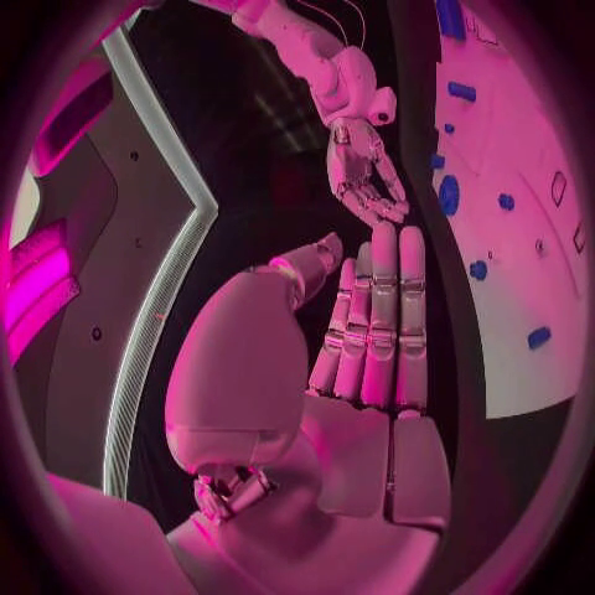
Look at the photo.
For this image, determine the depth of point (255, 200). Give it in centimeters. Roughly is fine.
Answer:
I'd estimate 139 centimeters.
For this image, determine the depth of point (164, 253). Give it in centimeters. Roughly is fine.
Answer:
I'd estimate 127 centimeters.
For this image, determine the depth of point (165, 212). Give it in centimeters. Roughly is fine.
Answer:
I'd estimate 127 centimeters.
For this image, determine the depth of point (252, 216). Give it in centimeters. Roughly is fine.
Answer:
I'd estimate 129 centimeters.
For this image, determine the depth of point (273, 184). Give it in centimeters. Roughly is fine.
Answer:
I'd estimate 134 centimeters.
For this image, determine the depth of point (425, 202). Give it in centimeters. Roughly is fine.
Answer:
I'd estimate 37 centimeters.
